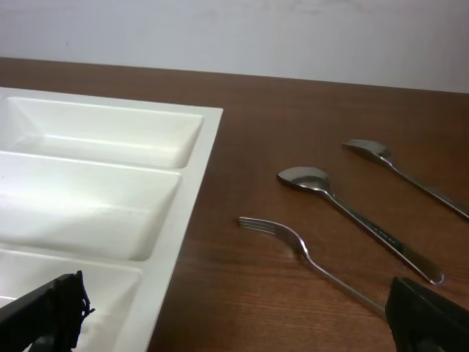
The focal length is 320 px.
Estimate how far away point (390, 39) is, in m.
0.53
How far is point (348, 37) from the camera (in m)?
0.54
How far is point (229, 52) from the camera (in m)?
0.57
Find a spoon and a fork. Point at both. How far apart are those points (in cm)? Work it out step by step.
Spoon: at (307, 179), depth: about 35.2 cm
Fork: at (369, 150), depth: about 39.9 cm
Offset across the image: about 9.7 cm
Depth offset = 39.9 - 35.2 = 4.7 cm
Straight-line distance = sqrt(offset across the image^2 + depth offset^2) = sqrt(9.7^2 + 4.7^2) = 10.8 cm
